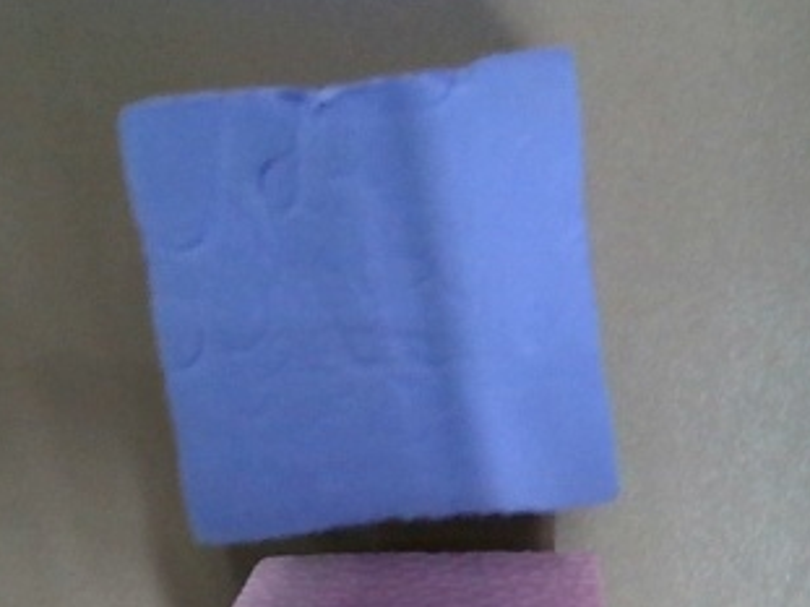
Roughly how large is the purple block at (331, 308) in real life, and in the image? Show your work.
Physical size: about 5.5 cm
Opposite edges: (154, 331), (588, 275)
Apparent size = sqrt((588 - 154)^2 + (331 - 275)^2) = 438 px
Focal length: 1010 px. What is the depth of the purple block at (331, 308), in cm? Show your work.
Distance = focal length * physical size / apparent size = 1010 * 5.5 / 438 = 12.7 cm
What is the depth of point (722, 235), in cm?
18.2
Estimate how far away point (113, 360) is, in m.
0.19
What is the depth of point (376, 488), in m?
0.13
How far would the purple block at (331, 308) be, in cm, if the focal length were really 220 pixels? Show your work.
Distance = focal length * physical size / apparent size = 220 * 5.5 / 438 = 2.8 cm
